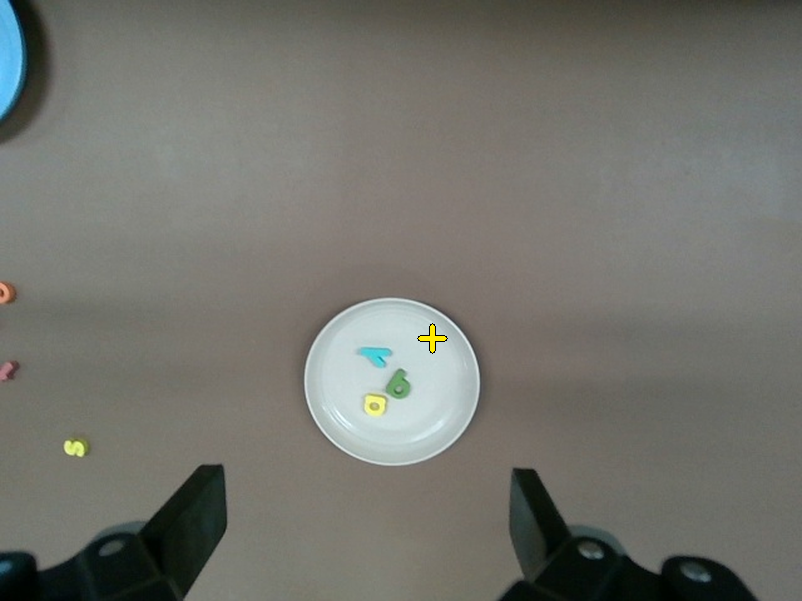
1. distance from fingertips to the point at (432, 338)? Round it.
40 cm.
